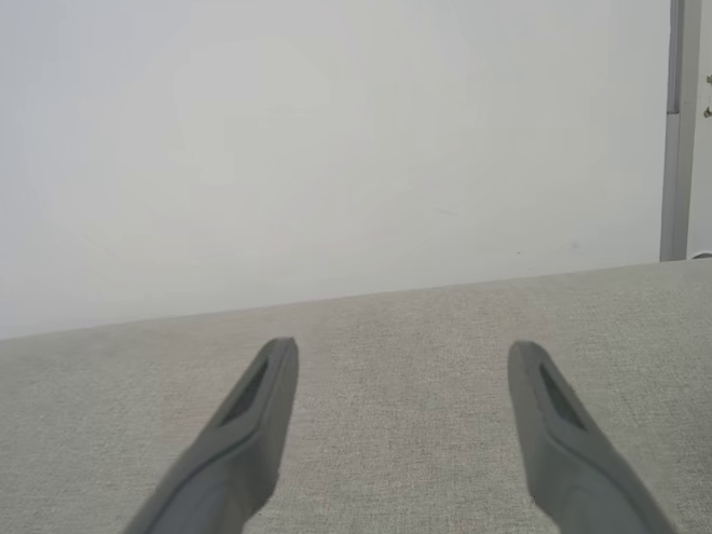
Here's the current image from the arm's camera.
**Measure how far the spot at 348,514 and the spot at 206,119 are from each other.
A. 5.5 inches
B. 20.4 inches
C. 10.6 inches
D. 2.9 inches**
B

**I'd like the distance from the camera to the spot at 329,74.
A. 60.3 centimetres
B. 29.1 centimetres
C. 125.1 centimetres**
A

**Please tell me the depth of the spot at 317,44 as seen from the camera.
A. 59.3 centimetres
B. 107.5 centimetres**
A

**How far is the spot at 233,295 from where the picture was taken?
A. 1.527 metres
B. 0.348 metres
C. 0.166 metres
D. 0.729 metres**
D

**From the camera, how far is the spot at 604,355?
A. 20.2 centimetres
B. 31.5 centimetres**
B

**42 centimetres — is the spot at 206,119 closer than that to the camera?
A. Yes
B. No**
B

